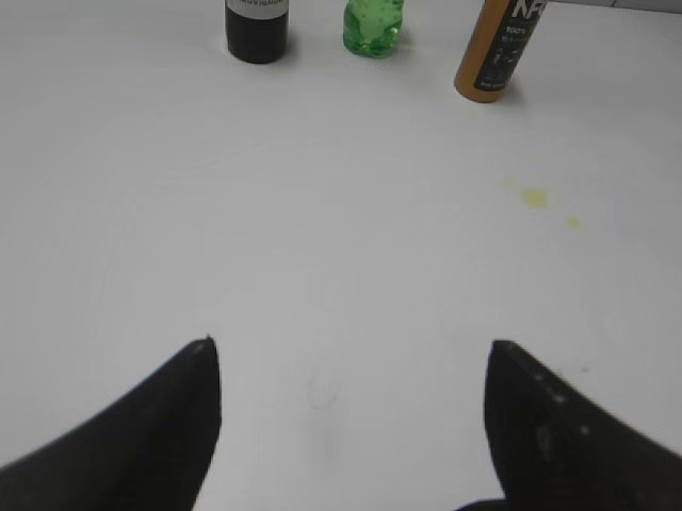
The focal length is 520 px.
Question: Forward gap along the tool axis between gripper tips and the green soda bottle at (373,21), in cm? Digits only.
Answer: 43.5

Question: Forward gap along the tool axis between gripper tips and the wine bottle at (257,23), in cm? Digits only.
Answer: 40.6

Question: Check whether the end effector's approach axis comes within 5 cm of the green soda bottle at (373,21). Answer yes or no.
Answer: no

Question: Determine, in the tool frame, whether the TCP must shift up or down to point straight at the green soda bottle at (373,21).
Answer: up

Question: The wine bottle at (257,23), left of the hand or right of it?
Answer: left

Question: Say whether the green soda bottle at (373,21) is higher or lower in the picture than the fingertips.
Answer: higher

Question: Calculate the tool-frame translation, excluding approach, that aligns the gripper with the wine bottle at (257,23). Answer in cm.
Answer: left: 8.2, then up: 8.9

